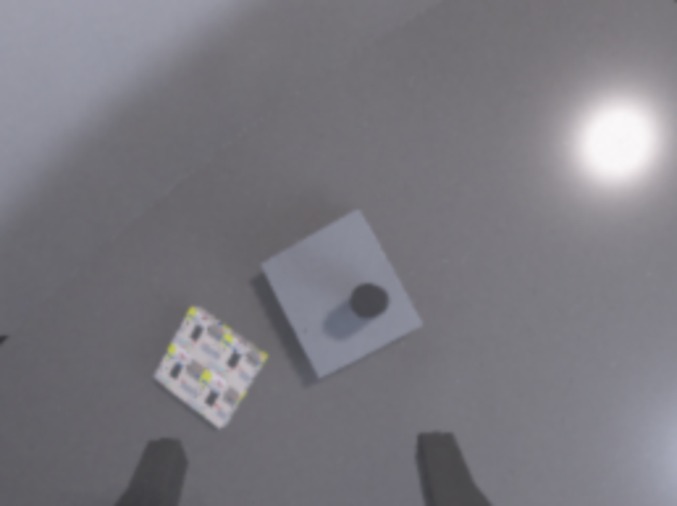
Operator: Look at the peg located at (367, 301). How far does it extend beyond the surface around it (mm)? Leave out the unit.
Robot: 50
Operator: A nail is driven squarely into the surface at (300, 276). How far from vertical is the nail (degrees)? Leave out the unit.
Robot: 0
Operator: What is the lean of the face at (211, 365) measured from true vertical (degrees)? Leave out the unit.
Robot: 90
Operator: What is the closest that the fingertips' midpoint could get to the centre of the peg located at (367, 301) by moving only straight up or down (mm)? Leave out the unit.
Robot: 46
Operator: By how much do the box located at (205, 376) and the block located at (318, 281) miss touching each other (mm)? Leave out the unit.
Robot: 48
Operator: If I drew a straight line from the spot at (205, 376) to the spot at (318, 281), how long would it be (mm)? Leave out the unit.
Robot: 167
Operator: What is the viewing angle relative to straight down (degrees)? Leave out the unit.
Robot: 11
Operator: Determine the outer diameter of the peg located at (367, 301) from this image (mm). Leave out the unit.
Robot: 31
